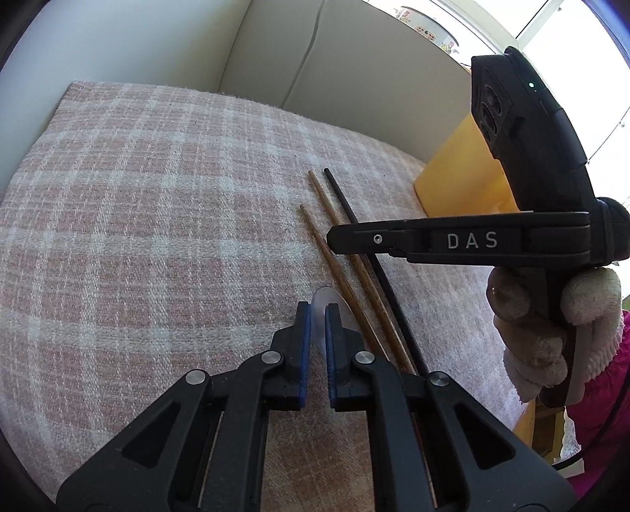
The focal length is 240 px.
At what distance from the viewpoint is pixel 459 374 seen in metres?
0.149

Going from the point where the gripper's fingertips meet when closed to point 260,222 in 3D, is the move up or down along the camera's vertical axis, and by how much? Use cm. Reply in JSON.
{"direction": "up", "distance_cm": 5.1}

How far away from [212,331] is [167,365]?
2.6 cm

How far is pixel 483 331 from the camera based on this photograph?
0.191m

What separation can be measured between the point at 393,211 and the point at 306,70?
1.053 feet

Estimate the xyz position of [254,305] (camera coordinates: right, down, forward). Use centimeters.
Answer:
(-3.0, 2.6, 11.2)

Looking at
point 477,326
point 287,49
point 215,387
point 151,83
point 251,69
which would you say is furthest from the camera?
point 251,69

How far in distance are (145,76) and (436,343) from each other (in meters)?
0.431

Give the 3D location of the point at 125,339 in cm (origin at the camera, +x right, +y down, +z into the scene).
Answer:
(-8.0, 3.7, 7.4)

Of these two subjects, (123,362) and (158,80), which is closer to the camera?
(123,362)

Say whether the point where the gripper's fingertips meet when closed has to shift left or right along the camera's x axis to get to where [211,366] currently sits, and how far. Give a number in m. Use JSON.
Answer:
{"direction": "left", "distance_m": 0.044}

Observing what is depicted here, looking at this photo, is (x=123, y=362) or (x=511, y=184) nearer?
(x=123, y=362)

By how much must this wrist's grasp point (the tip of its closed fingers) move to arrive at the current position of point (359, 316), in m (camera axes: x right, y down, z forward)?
(0.025, 0.003, 0.004)

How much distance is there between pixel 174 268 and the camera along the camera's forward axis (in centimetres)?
10.2

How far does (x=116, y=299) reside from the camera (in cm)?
8.0

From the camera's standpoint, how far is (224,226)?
0.126m

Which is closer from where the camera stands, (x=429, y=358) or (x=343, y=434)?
(x=343, y=434)

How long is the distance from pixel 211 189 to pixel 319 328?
0.100 metres

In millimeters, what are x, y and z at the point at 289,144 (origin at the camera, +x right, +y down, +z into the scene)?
(-22, -90, 192)

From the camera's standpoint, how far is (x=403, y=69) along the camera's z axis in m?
0.298

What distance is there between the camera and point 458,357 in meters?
0.157

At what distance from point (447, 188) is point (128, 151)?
0.939 feet

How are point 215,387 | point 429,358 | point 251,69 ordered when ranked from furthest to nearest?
point 251,69
point 429,358
point 215,387

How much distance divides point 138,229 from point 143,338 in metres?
0.055

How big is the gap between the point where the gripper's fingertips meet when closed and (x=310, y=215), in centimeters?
6.4

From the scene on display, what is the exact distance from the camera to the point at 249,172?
155 mm

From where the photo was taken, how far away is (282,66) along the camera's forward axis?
343 millimetres
